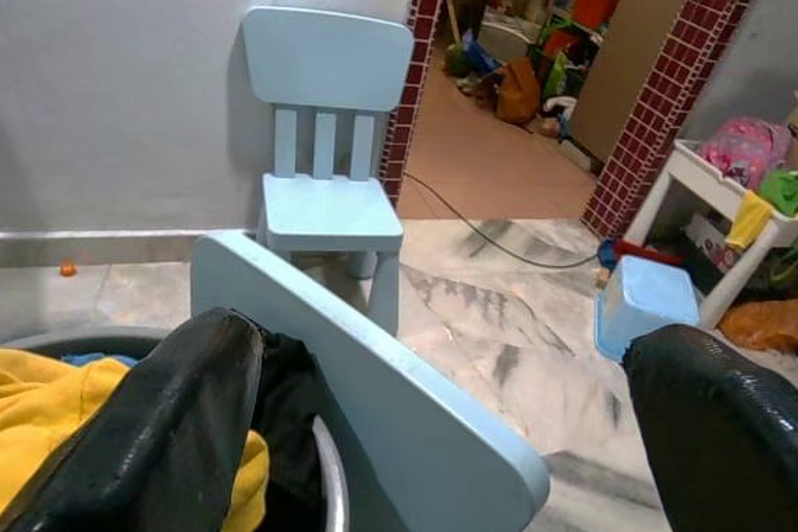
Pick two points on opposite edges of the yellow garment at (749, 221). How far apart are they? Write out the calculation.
Physical span ~ 13.5 cm
Opposite edges: (737, 247), (761, 199)
Span in the image = sqrt((761 - 737)**2 + (247 - 199)**2) = 54 px
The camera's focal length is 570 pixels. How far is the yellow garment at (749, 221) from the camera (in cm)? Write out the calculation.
Distance = focal length * physical span / span in the image = 570 * 13.5 / 54 = 142.5 cm
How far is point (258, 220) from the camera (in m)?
1.445
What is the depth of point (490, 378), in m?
1.345
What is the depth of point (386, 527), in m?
0.470
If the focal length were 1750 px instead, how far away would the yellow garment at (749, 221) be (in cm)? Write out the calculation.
Distance = focal length * physical span / span in the image = 1750 * 13.5 / 54 = 437.5 cm
